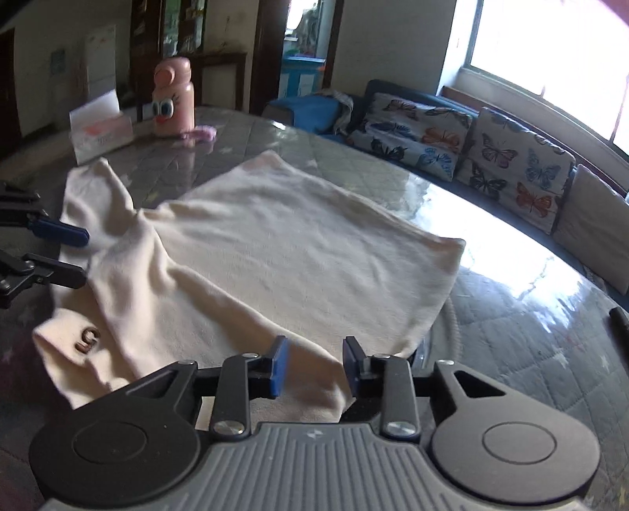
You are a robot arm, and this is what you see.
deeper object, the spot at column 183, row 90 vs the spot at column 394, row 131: The spot at column 394, row 131.
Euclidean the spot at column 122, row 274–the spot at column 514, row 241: 46.9 centimeters.
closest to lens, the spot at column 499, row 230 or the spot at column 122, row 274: The spot at column 122, row 274.
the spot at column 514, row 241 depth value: 35.2 centimeters.
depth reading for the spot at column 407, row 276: 26.1 centimeters.
